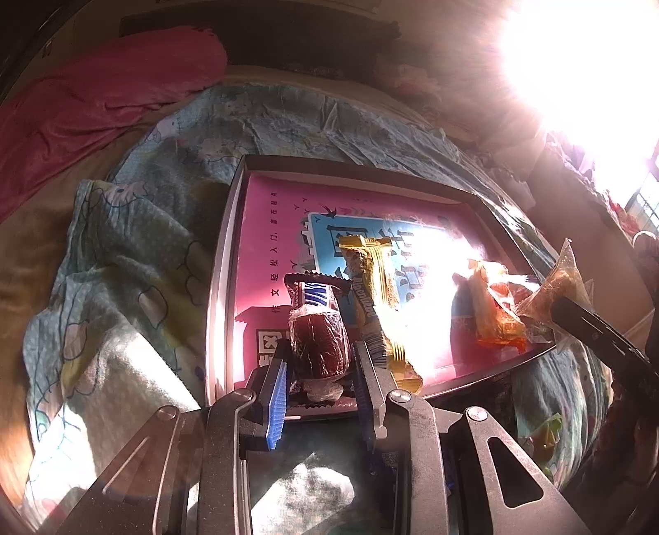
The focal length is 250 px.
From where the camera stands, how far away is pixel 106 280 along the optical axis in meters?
0.140

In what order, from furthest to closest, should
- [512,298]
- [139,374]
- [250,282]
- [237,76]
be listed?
1. [237,76]
2. [512,298]
3. [250,282]
4. [139,374]

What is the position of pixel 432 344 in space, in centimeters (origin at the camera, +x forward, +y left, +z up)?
(16.4, -7.6, -4.4)

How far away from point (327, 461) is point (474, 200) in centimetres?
34.3

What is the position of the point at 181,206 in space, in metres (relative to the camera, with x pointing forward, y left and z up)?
(0.188, 0.123, 0.065)

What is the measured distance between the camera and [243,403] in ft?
0.242

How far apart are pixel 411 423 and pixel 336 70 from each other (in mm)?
1874

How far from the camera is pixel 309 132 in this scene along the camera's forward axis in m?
0.366

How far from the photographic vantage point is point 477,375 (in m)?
0.141

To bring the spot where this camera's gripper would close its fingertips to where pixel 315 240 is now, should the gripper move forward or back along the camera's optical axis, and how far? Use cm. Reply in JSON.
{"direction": "forward", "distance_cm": 7.3}

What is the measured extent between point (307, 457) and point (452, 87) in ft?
6.300

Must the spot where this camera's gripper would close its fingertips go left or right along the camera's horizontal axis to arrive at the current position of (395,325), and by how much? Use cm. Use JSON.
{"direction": "right", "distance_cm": 4.1}

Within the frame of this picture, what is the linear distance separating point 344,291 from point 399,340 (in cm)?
4.5

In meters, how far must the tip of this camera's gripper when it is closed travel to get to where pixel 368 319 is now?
0.030

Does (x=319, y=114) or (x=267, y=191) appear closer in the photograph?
(x=267, y=191)

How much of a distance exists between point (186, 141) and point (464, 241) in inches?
15.27

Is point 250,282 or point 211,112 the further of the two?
point 211,112

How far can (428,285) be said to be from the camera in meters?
0.200

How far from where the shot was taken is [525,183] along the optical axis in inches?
41.15

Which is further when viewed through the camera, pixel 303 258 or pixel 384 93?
pixel 384 93

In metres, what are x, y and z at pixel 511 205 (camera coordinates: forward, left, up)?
(0.438, -0.419, 0.171)

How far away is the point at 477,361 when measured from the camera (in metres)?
0.162

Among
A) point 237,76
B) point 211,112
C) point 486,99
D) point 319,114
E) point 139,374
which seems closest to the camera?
point 139,374

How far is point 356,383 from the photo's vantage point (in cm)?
10.0

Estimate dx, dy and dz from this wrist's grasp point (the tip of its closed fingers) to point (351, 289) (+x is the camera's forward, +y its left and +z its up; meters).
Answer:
(0.026, -0.017, 0.030)

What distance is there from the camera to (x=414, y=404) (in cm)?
7.3

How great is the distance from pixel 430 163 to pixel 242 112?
0.381m
